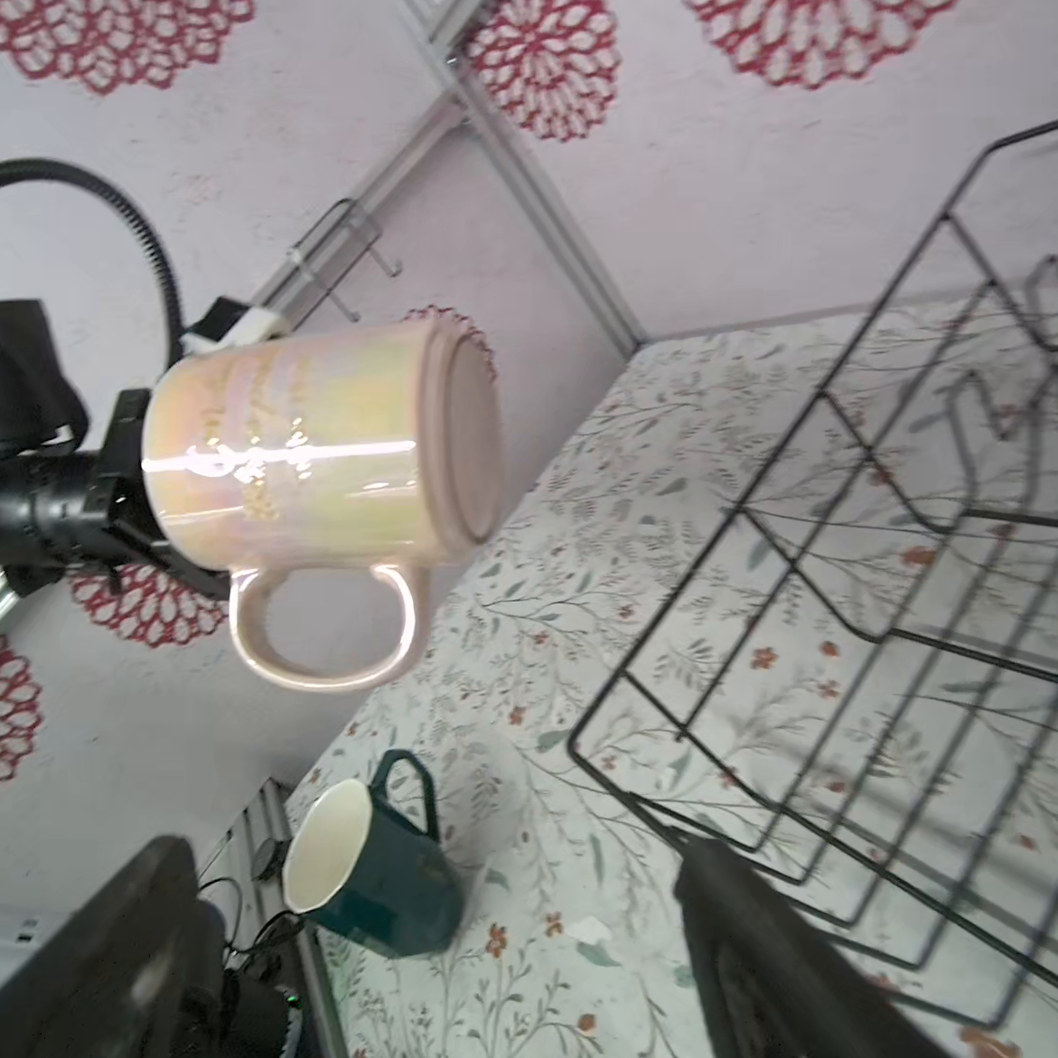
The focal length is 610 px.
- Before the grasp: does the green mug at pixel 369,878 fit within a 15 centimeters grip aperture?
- Yes.
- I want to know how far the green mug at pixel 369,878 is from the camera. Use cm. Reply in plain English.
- Measured from the camera, the green mug at pixel 369,878 is 38.3 centimeters away.
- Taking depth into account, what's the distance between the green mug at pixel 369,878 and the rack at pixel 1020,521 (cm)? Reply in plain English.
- distance from the green mug at pixel 369,878 to the rack at pixel 1020,521 is roughly 43.0 centimeters
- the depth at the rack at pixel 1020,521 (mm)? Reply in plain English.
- In this image, the depth of the rack at pixel 1020,521 is roughly 341 millimeters.
